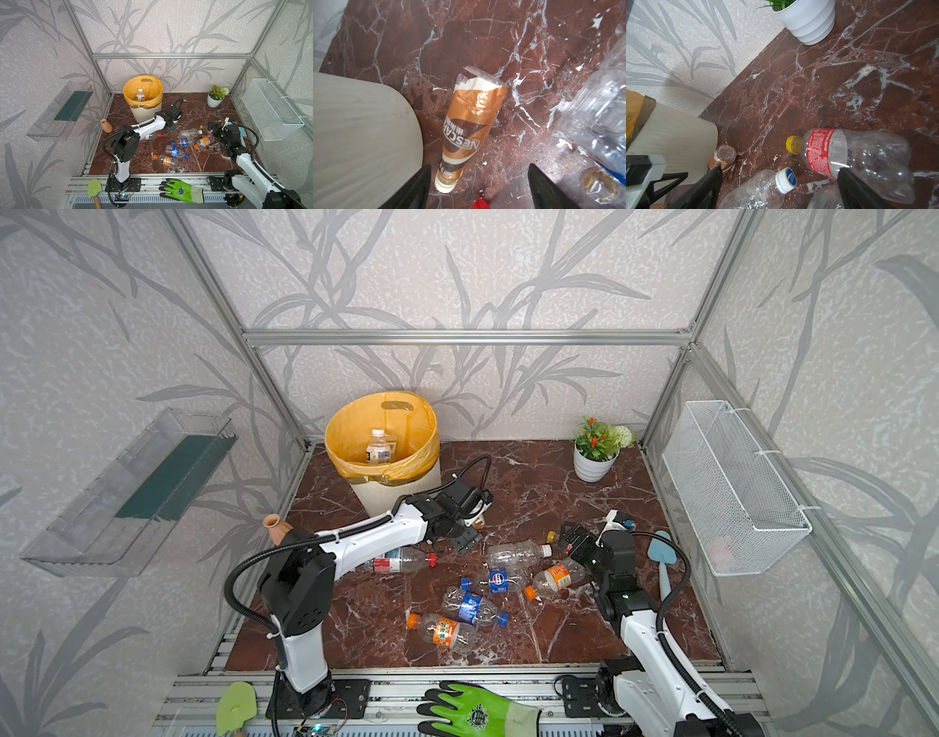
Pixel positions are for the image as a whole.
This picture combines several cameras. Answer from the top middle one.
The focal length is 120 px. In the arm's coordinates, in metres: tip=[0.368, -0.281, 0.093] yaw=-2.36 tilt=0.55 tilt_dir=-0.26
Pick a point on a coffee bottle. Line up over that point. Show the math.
Coffee bottle: pixel (471, 116)
Going straight down, the gripper lands at: (494, 141)
Offset right in the image ≈ -0.014 m
Offset up in the image ≈ 0.040 m
Image right, in the arm's axes = (cos(yaw), sin(yaw)) = (cos(-2.36), sin(-2.36)) = (-0.710, -0.704)
Image up, in the arm's axes = (-sin(yaw), cos(yaw)) = (0.704, -0.710)
Move = offset right × image right + offset up × image up = -0.014 × (-0.710, -0.704) + 0.040 × (0.704, -0.710) = (0.038, -0.019) m
New position = tip + move = (0.368, -0.281) + (0.038, -0.019) = (0.406, -0.300) m
Distance to move = √(0.038² + (-0.019)²) = 0.042 m
Lined up before the move (within 0.02 m)? 0.042 ≥ 0.02, so no
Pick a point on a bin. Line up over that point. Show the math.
Bin: pixel (358, 126)
Going straight down, the gripper lands at: (494, 141)
Offset right in the image ≈ -0.132 m
Offset up in the image ≈ 0.028 m
Image right, in the arm's axes = (cos(yaw), sin(yaw)) = (cos(-2.36), sin(-2.36)) = (-0.710, -0.704)
Image up, in the arm's axes = (-sin(yaw), cos(yaw)) = (0.704, -0.710)
Move = offset right × image right + offset up × image up = -0.132 × (-0.710, -0.704) + 0.028 × (0.704, -0.710) = (0.113, 0.073) m
New position = tip + move = (0.368, -0.281) + (0.113, 0.073) = (0.481, -0.208) m
Distance to move = √(0.113² + 0.073²) = 0.135 m
Lined up before the move (within 0.02 m)? 0.135 ≥ 0.02, so no
